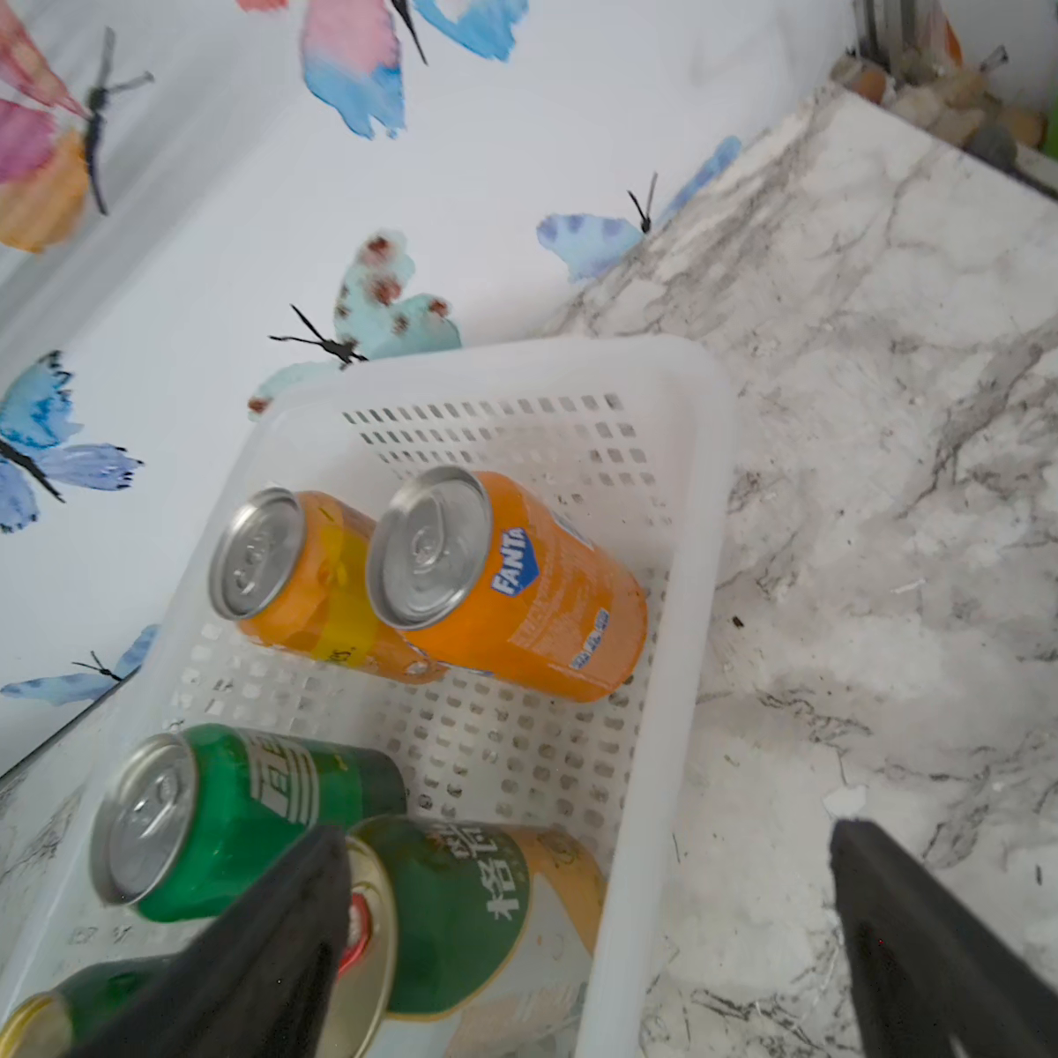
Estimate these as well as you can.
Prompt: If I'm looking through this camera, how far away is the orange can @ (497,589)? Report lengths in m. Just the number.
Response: 0.187

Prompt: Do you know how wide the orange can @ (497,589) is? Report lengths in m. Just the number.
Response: 0.058

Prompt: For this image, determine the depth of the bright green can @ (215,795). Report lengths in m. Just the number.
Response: 0.215

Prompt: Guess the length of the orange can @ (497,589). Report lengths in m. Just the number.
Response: 0.120

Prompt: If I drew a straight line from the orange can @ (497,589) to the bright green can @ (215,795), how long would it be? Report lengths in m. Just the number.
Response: 0.132

